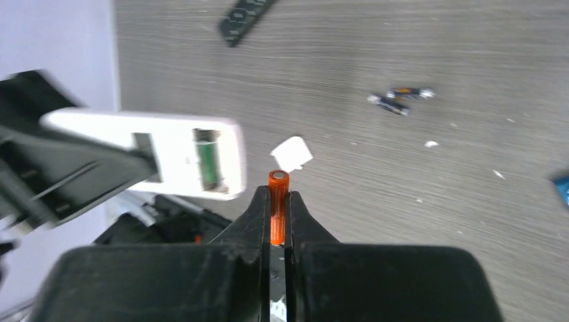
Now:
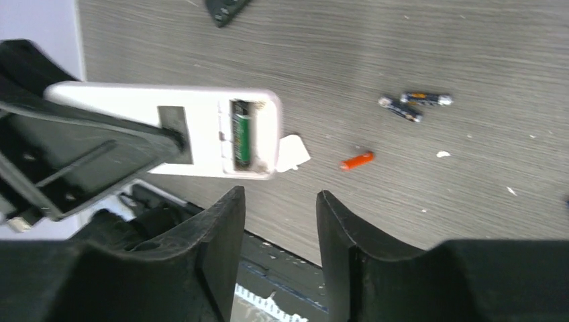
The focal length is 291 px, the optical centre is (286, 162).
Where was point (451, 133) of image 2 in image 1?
[437, 123]
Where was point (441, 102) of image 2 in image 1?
[424, 95]
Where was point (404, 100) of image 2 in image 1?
[391, 96]
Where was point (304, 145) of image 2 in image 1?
[307, 146]
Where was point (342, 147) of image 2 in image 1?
[340, 145]
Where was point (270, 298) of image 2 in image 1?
[281, 301]
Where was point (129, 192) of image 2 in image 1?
[152, 202]
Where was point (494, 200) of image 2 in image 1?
[484, 184]
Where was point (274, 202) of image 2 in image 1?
hidden
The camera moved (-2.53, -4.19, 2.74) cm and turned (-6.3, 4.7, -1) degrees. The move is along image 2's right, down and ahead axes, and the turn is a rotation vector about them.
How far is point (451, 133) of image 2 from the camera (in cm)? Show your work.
Same point in image 1: (437, 123)
Lens distortion: small
Corrected for the turn = (437, 123) rotated by (6.3, -4.7, 1) degrees = (411, 94)
Parallax in x = 411 - 451 = -40 px
Pixels from centre = 411 - 286 = 125 px
Depth = (focal length * move right - pixels from centre * move ahead) / parallax = (291 * (-2.53) - 125 * 2.74) / (-40) = (-736.23 - 342.5) / (-40) = -1078.73 / (-40) = 27.0 cm
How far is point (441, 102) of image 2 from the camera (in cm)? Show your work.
Same point in image 1: (424, 95)
Lens distortion: small
Corrected for the turn = (424, 95) rotated by (6.3, -4.7, 1) degrees = (401, 66)
Parallax in x = 401 - 441 = -40 px
Pixels from centre = 401 - 286 = 115 px
Depth = (focal length * move right - pixels from centre * move ahead) / parallax = (291 * (-2.53) - 115 * 2.74) / (-40) = (-736.23 - 315.1) / (-40) = -1051.33 / (-40) = 26.3 cm
